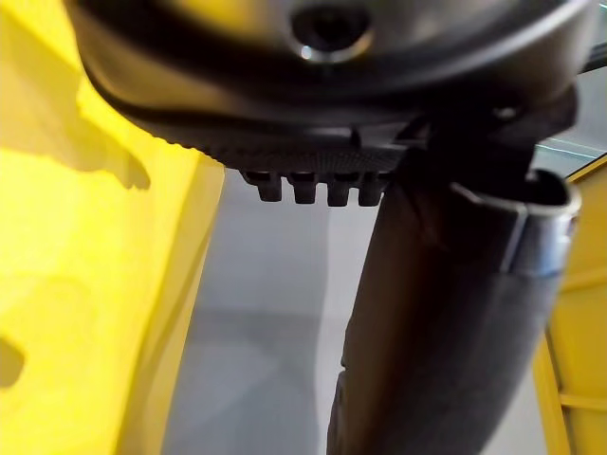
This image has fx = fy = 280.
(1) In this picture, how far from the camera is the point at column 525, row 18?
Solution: about 0.038 m
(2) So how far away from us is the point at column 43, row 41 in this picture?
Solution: about 0.126 m
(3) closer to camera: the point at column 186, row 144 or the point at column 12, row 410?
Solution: the point at column 186, row 144
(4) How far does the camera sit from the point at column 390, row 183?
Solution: about 0.063 m
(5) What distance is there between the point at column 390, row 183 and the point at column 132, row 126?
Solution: about 0.235 m
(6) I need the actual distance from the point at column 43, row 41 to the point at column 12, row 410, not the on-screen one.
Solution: about 0.176 m
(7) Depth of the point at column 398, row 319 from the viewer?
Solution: about 0.055 m
